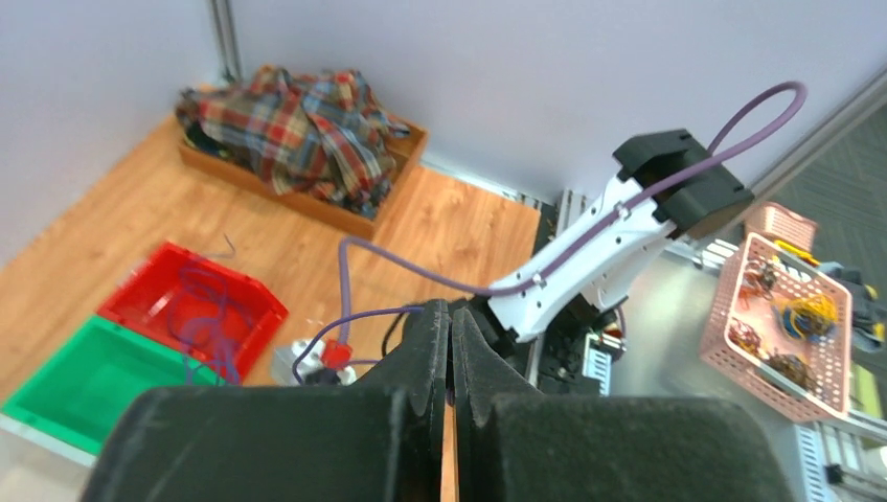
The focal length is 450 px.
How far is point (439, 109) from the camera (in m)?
0.87
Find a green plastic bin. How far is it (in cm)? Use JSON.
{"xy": [109, 365], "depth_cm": 56.4}
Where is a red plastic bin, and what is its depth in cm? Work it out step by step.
Pixel: (149, 305)
Edge pixels: (131, 274), (267, 342)
Apparent span = √((267 − 131)² + (342 − 274)²) = 152 px
Actual span ≈ 18.5 cm
Distance = focal length × actual span / apparent span = 450 × 18.5 / 152 = 54.8 cm
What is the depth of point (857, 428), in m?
0.76
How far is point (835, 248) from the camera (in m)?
2.38
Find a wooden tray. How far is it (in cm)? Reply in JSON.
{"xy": [405, 146], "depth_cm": 85.7}
